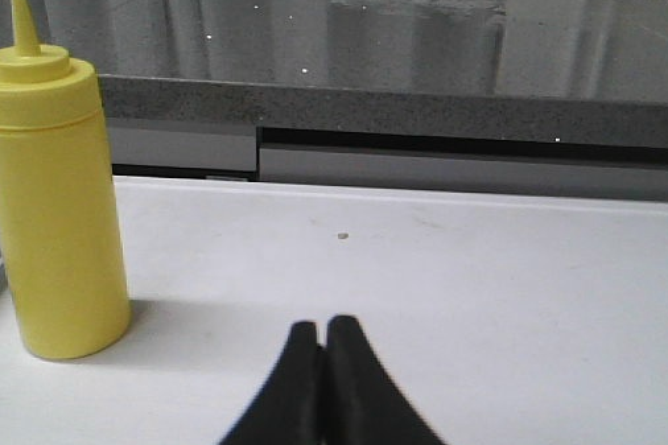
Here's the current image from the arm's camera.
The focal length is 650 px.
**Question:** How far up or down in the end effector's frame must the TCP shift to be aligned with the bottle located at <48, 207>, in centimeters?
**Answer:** down: 5.2cm

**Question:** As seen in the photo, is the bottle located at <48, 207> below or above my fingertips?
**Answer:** above

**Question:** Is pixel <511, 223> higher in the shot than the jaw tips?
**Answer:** yes

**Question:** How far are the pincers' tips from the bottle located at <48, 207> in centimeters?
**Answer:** 25.4cm

